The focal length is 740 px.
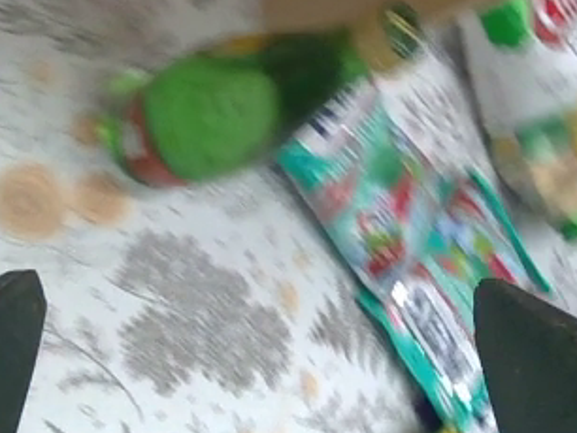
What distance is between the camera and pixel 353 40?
0.962 feet

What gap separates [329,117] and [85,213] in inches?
6.73

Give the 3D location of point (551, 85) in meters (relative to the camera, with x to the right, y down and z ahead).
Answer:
(0.213, -0.106, 0.604)

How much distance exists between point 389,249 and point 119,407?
8.20 inches

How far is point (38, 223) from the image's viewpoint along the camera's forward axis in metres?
0.37

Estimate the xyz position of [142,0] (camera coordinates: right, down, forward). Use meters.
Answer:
(-0.087, -0.128, 0.434)

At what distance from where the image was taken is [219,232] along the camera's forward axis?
44.7cm

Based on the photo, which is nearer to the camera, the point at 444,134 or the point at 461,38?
the point at 444,134

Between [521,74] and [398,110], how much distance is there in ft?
0.36

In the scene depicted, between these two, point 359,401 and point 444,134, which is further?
point 444,134

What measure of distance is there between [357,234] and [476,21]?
23.1 centimetres

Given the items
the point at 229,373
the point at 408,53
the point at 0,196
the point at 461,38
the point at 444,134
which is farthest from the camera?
the point at 461,38

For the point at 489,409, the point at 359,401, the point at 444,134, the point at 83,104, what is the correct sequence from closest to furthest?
the point at 83,104
the point at 359,401
the point at 489,409
the point at 444,134

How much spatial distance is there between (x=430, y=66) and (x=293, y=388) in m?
0.30

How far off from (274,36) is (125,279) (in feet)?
0.52

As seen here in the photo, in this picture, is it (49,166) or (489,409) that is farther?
(489,409)

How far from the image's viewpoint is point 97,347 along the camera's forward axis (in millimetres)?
382

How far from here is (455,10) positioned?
396 mm

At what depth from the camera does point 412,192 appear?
0.52 meters

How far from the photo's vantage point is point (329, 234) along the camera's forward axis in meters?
0.51

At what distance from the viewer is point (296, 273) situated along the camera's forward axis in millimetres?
485

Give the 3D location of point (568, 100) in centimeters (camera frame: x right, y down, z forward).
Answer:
(22.8, -9.5, 60.9)

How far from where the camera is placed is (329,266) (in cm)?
50.5
